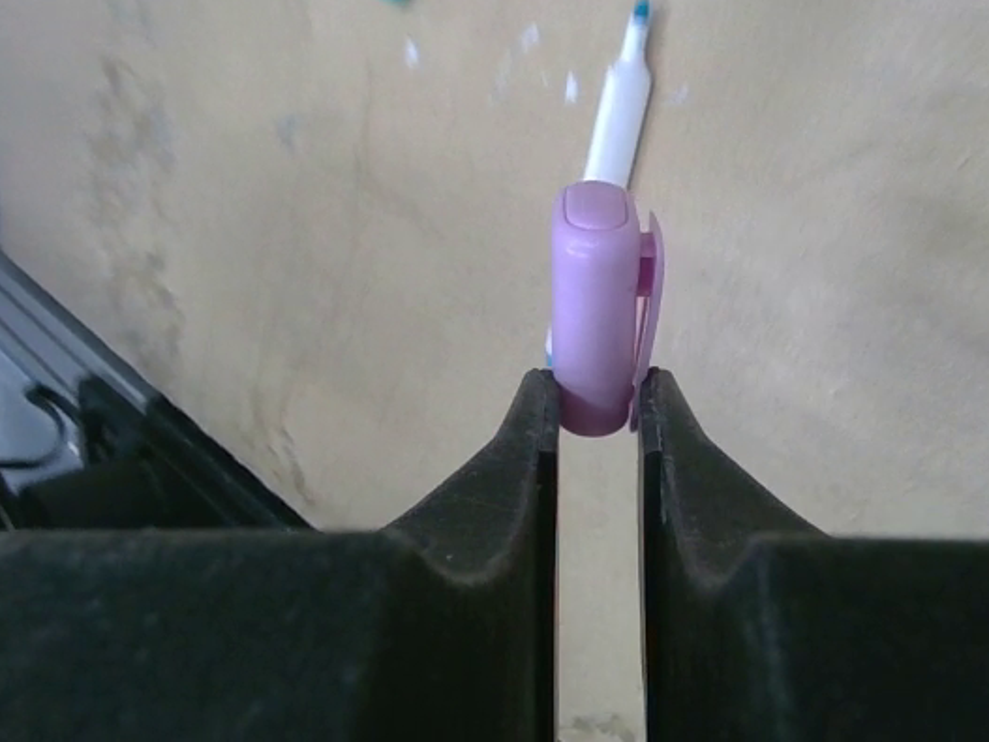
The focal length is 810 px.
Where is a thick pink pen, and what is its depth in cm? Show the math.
Location: (605, 252)
Opposite edges: (608, 185), (608, 432)
Size in pixels = 432 − 185 = 247 px
Physical size ≈ 4.1 cm
Distance = focal length × physical size ÷ size in pixels = 810 × 4.1 ÷ 247 = 13.4 cm
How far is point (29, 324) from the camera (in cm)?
55.2
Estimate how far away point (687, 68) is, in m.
0.21
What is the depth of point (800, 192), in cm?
20.3
